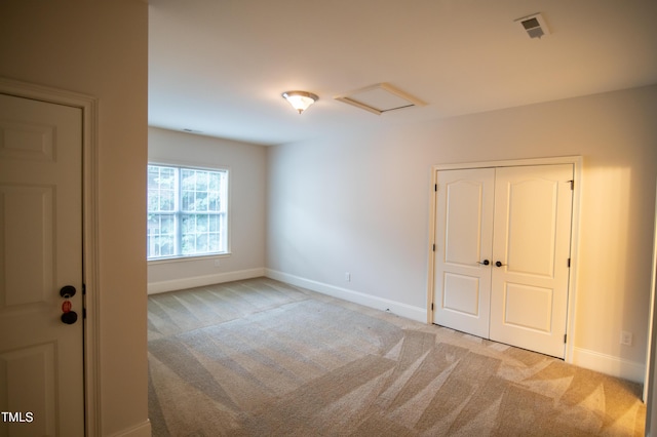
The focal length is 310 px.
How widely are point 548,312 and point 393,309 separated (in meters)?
1.91

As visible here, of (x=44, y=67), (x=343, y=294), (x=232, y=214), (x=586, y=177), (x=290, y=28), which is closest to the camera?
(x=44, y=67)

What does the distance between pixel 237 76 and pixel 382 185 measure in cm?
259

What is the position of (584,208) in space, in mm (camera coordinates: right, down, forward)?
(2591, -99, 3172)

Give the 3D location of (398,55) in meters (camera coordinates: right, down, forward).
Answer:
(0.55, -1.28, 2.46)

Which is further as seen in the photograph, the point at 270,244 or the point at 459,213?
the point at 270,244

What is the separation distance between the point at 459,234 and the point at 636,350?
192 centimetres

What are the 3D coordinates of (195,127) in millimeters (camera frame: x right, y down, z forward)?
(-2170, -1483, 5117)

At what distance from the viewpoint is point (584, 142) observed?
318cm

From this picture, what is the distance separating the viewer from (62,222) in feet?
5.57

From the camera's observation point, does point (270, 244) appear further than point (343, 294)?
Yes

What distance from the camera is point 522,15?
1915 mm

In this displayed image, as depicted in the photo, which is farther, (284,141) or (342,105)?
(284,141)

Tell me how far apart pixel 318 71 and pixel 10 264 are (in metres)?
2.47

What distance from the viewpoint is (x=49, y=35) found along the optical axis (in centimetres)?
161

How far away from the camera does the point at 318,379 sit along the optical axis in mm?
2863

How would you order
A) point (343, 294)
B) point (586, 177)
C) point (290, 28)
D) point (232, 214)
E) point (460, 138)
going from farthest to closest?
point (232, 214)
point (343, 294)
point (460, 138)
point (586, 177)
point (290, 28)

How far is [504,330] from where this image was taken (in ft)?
12.1

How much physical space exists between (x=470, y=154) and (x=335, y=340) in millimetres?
2807

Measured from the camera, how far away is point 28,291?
1.62 meters

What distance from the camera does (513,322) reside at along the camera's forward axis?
3623 millimetres

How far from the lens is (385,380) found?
2863 mm

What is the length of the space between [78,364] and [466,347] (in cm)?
354
